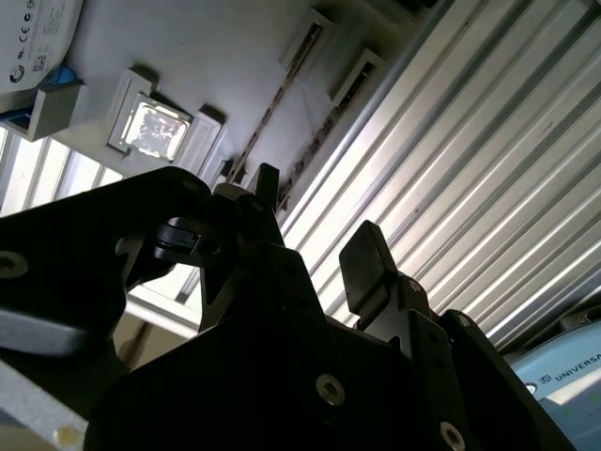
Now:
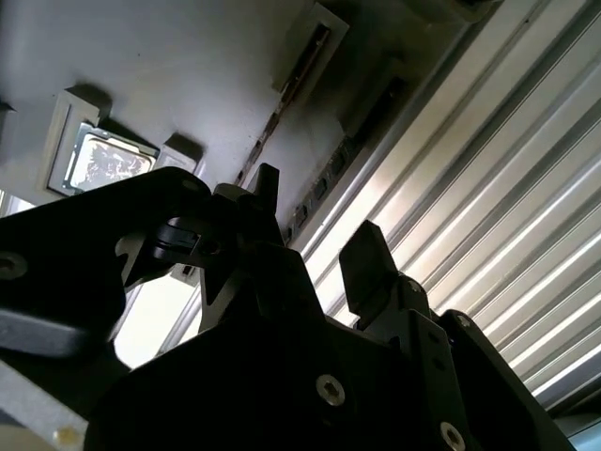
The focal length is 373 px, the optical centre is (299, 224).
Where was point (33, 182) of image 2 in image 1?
[98, 140]
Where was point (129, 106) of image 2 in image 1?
[171, 83]
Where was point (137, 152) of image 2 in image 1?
[176, 117]
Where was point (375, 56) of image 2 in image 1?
[355, 47]
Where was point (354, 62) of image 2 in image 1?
[339, 51]
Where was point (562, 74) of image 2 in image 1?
[495, 62]
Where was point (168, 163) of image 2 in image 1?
[200, 126]
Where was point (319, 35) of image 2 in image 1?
[313, 30]
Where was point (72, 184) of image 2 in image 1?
[127, 141]
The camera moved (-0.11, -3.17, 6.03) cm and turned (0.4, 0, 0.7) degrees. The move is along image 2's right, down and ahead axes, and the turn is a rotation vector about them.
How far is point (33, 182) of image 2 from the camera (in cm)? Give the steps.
In image 1: (98, 140)
Lens distortion: small
Corrected for the turn = (98, 140) rotated by (-0.4, 0, -0.7) degrees = (97, 145)
Disparity in x = 97 - 33 = 64 px
Pixels from centre = 97 - 299 = -202 px
Depth = (focal length * move right - pixels from centre * move ahead) / disparity = (373 * (-0.11) - (-202) * 6.03) / 64 = (-41.03 - (-1218.06)) / 64 = 1177.03 / 64 = 18.4 cm
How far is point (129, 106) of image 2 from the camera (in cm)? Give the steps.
In image 1: (171, 83)
Lens distortion: small
Corrected for the turn = (171, 83) rotated by (-0.4, 0, -0.7) degrees = (170, 88)
Disparity in x = 170 - 129 = 41 px
Pixels from centre = 170 - 299 = -129 px
Depth = (focal length * move right - pixels from centre * move ahead) / disparity = (373 * (-0.11) - (-129) * 6.03) / 41 = (-41.03 - (-777.87)) / 41 = 736.84 / 41 = 18.0 cm
